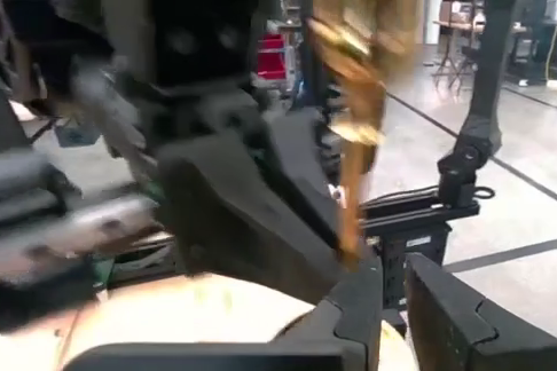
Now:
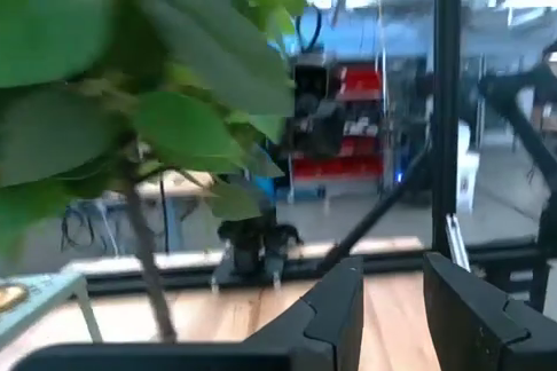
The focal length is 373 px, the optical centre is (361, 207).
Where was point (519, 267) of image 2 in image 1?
[416, 231]
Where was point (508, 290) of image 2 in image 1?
[404, 256]
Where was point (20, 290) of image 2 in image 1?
out of view
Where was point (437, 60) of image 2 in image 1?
out of view
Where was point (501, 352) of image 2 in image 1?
on the gripper
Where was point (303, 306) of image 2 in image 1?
on the gripper
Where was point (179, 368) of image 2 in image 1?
on the gripper
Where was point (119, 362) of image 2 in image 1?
on the gripper
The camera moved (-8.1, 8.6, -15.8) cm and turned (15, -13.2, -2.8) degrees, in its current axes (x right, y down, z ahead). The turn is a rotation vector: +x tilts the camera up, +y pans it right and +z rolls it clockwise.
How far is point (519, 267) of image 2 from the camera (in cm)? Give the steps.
Same point in image 1: (416, 231)
Lens distortion: small
With the camera's turn undone = (416, 231) rotated by (-15, 13.2, 2.8) degrees = (511, 344)
Parallax in y = 344 - 267 = 77 px
Pixels from centre = 344 - 207 = 137 px
Depth = (focal length * move down - pixels from centre * move ahead) / parallax = (373 * 8.6 - 137 * (-15.8)) / 77 = (3207.8 - (-2164.6)) / 77 = 5372.4 / 77 = 69.8 cm
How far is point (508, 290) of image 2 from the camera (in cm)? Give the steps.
Same point in image 1: (404, 256)
Lens distortion: small
With the camera's turn undone = (404, 256) rotated by (-15, 13.2, 2.8) degrees = (497, 373)
Parallax in y = 373 - 290 = 83 px
Pixels from centre = 373 - 207 = 166 px
Depth = (focal length * move down - pixels from centre * move ahead) / parallax = (373 * 8.6 - 166 * (-15.8)) / 83 = (3207.8 - (-2622.8)) / 83 = 5830.6 / 83 = 70.2 cm
